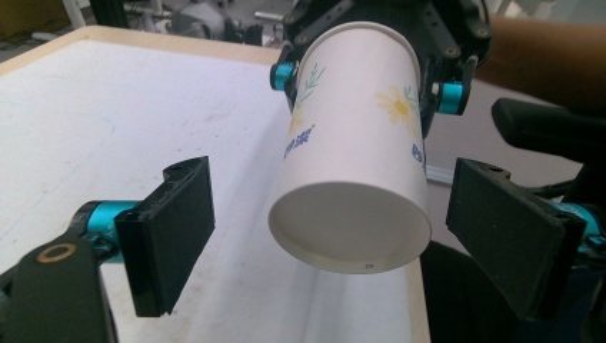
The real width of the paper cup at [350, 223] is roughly 2in.
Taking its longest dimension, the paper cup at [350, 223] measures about 4in.
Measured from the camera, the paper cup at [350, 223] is 4in away.
